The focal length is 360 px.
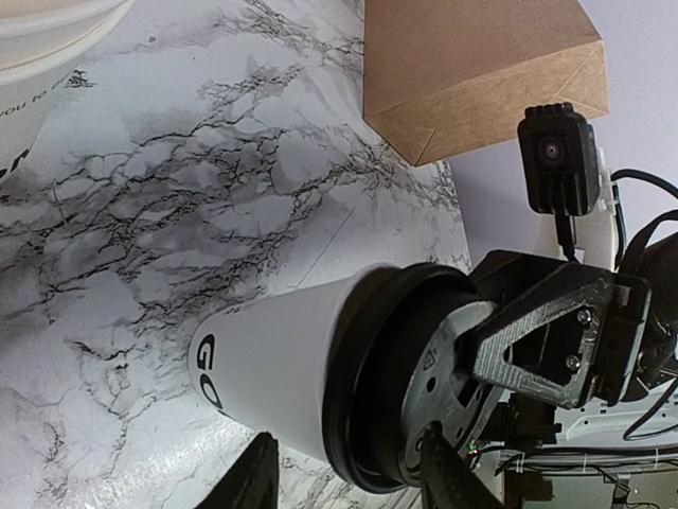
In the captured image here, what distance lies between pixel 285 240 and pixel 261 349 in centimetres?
13.4

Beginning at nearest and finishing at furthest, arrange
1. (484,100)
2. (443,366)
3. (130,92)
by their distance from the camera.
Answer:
(443,366) → (130,92) → (484,100)

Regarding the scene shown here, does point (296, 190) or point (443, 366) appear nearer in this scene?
point (443, 366)

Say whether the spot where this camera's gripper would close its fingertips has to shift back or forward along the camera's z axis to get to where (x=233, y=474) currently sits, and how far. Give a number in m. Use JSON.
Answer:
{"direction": "back", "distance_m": 0.024}

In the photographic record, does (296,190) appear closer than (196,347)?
No

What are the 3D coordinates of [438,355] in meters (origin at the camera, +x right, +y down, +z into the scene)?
(0.027, 0.027, 0.099)

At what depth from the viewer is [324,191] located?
296 mm

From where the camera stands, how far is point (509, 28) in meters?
0.275

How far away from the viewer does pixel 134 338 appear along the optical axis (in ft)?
0.503

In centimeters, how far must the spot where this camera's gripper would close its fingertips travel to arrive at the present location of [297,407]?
2.1

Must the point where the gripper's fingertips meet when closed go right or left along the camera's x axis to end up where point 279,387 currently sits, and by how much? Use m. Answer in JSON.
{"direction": "left", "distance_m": 0.023}

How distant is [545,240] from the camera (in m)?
0.180

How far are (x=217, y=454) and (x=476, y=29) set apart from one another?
1.399 feet

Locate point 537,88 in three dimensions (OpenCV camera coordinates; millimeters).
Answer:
(188, -169, 288)

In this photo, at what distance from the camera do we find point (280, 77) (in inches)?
10.58

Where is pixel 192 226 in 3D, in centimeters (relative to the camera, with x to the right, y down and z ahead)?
(-8.7, -2.0, 19.1)

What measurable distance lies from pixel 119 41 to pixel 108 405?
0.658 ft

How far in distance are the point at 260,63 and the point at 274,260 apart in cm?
16.0

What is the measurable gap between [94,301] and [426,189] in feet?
1.399

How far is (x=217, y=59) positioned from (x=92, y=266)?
0.167 meters

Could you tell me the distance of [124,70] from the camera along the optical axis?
0.159 meters

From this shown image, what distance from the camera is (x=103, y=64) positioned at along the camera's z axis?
5.83 inches

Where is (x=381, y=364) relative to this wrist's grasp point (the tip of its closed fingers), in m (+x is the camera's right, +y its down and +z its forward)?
(0.009, -0.025, 0.002)

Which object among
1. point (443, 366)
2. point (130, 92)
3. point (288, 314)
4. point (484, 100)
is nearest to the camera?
point (443, 366)

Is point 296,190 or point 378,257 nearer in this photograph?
point 296,190

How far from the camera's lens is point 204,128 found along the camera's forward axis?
0.671 ft

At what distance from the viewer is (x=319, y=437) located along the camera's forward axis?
0.323 feet
